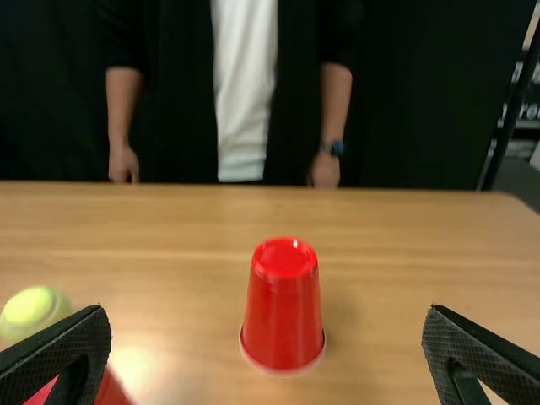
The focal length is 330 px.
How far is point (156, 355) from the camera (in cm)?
34.8
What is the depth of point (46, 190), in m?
0.689
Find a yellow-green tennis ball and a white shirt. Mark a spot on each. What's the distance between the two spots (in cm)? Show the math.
Yellow-green tennis ball: pixel (38, 307), depth ~ 33.4 cm
White shirt: pixel (245, 23), depth ~ 60.0 cm
Offset in the image plane ~ 48.3 cm
Depth offset = 60.0 - 33.4 = 26.6 cm
Distance = sqrt(offset in the image plane**2 + depth offset**2) = sqrt(48.3**2 + 26.6**2) = 55.1 cm
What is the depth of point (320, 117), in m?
0.726
